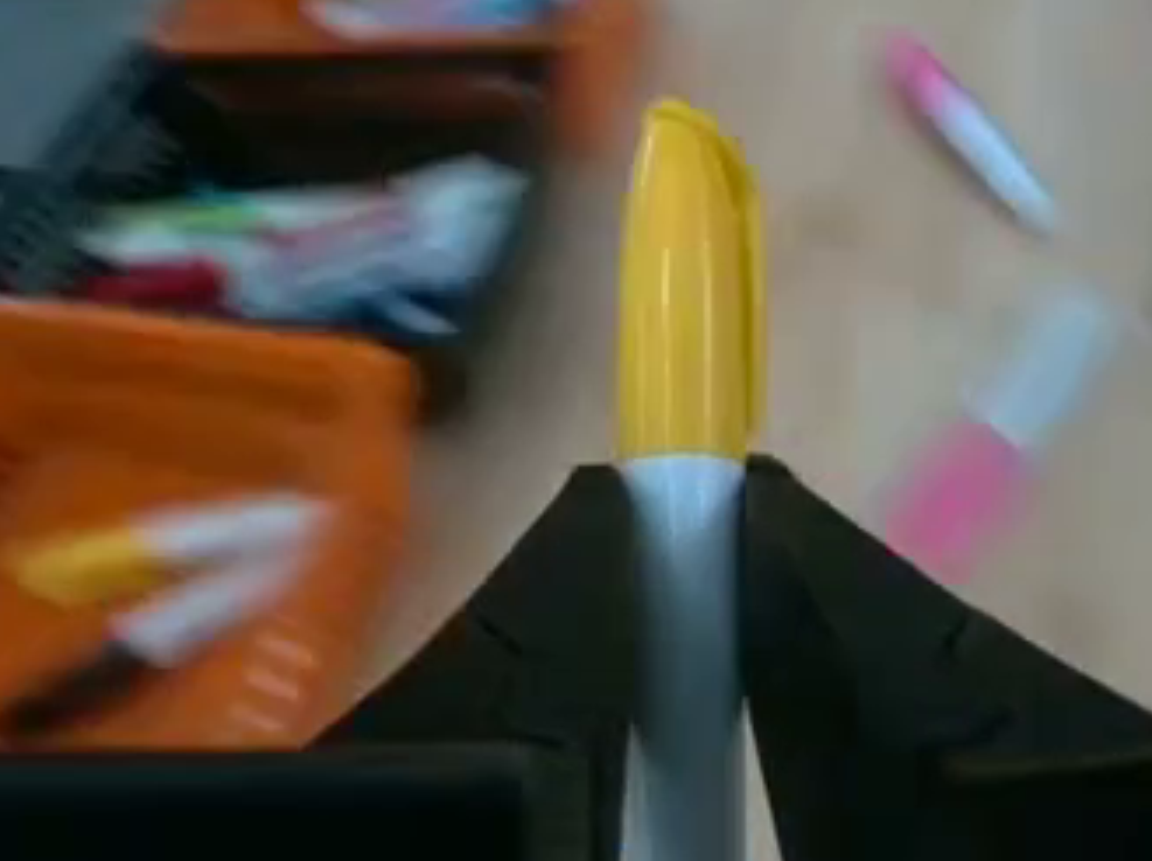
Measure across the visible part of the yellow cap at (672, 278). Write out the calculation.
Real span ≈ 1.4 cm
Edges: (621, 278), (761, 278)
Span in the image = 761 - 621 = 140 px
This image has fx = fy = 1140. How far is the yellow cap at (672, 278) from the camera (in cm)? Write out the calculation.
Distance = focal length · real span / span in the image = 1140 · 1.4 / 140 = 11.4 cm
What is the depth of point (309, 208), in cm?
33.8
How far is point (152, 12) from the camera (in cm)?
232.5
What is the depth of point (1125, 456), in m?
0.254
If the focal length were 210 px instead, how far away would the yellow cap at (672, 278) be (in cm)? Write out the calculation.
Distance = focal length · real span / span in the image = 210 · 1.4 / 140 = 2.1 cm
